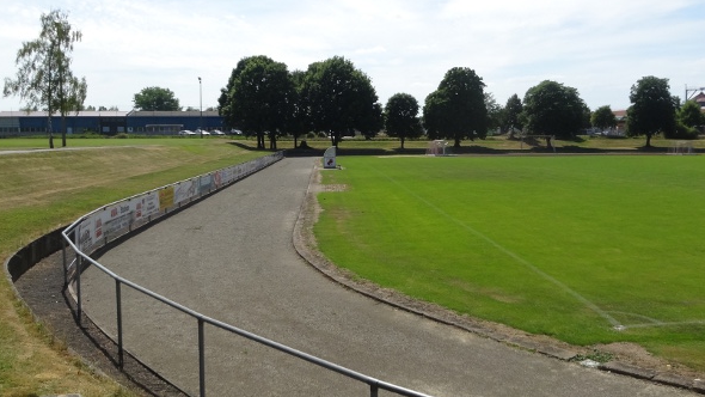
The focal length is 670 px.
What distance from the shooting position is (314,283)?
1509 centimetres

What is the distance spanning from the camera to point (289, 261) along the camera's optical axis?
58.7 feet

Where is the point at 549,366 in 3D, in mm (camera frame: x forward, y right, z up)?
(9553, 2806, -2398)

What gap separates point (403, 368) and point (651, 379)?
10.9 feet

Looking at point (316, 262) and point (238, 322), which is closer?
point (238, 322)

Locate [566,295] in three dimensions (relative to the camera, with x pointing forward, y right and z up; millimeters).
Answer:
(13793, 4412, -2006)

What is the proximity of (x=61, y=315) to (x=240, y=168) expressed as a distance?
37.6 m

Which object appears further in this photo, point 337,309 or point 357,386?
point 337,309

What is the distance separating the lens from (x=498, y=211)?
28.9m

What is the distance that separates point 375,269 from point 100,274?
6.44 metres

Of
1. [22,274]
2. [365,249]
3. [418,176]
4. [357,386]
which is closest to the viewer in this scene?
[357,386]

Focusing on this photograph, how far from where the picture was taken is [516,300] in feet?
43.9

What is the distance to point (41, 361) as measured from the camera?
28.7ft

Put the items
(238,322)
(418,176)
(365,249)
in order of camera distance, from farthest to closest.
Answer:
(418,176) > (365,249) > (238,322)

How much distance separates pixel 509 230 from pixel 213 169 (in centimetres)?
3751

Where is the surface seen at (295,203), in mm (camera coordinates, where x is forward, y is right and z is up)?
(33099, -2795, -270)

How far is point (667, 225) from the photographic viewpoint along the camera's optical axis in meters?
23.7

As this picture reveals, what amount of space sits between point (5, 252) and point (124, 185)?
20506mm

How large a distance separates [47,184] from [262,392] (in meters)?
30.1

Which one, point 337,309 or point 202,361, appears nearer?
point 202,361

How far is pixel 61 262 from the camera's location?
58.2ft

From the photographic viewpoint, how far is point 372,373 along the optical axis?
9268 millimetres

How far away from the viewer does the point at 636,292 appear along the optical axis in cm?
1411
